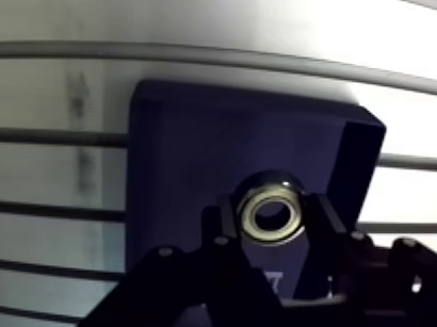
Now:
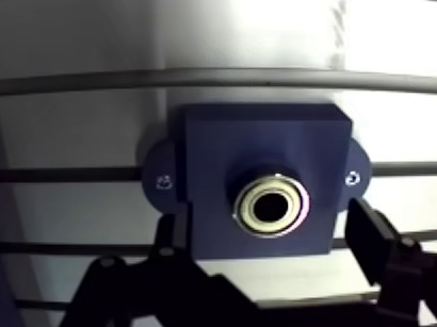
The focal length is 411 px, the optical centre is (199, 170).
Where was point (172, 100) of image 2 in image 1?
out of view
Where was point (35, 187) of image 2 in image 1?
[393, 171]
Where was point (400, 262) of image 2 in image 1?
on the gripper
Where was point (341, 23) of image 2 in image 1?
out of view
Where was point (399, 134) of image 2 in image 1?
out of view
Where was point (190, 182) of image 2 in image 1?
out of view
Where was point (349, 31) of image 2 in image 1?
out of view
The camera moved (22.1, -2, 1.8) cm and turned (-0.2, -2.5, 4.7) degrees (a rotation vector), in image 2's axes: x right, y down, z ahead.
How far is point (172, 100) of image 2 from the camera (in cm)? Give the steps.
Match in image 1: out of view, so can't triangulate
Depth by eye ≈ 19.2 cm
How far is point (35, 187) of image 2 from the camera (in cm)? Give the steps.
Match in image 1: (393, 171)
Lens distortion: too large to triangulate
Depth by eye ≈ 21.2 cm
